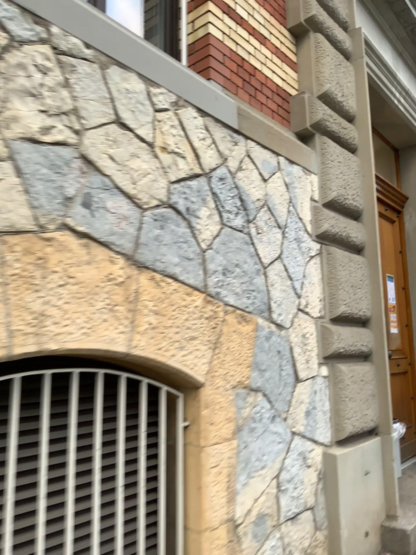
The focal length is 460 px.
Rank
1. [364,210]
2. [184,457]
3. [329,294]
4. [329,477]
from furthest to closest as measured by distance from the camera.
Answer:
[364,210] > [329,294] > [329,477] > [184,457]

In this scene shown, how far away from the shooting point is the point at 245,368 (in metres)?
2.32

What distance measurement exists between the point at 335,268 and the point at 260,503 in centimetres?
152

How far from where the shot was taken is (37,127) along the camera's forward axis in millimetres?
1596

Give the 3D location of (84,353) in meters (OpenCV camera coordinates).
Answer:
(-0.45, 0.30, 1.68)

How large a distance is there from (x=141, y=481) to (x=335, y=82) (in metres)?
3.05

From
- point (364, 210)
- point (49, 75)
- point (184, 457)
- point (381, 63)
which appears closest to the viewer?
point (49, 75)

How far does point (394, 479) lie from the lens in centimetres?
318

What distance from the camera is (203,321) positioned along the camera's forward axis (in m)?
2.12

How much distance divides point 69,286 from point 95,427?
54cm

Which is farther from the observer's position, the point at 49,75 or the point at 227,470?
the point at 227,470

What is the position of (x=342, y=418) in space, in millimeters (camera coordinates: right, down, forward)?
(849, 921, 2891)

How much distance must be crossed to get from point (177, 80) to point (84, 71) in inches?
22.7

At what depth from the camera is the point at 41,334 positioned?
1.50 meters

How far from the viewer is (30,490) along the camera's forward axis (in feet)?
5.54

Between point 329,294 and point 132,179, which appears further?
point 329,294

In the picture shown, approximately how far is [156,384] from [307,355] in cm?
112

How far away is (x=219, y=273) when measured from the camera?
2250 millimetres

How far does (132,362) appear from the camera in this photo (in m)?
1.89

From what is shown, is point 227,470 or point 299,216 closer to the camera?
point 227,470

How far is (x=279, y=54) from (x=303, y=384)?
2239 millimetres

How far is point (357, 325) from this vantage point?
3.14m

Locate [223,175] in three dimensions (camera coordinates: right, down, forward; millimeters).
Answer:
(83, -495, 2381)
